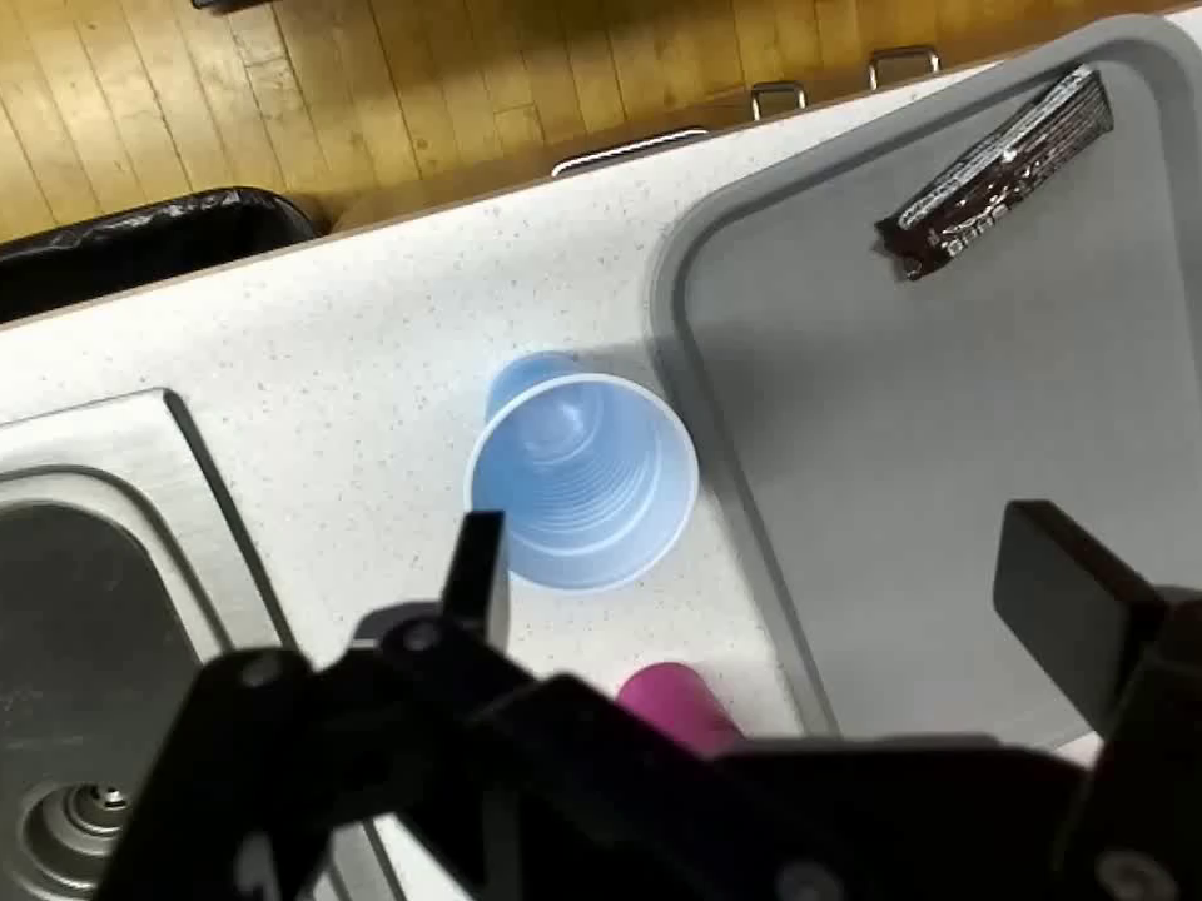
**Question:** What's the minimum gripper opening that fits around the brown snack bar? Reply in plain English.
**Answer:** It measures about 1.4 in.

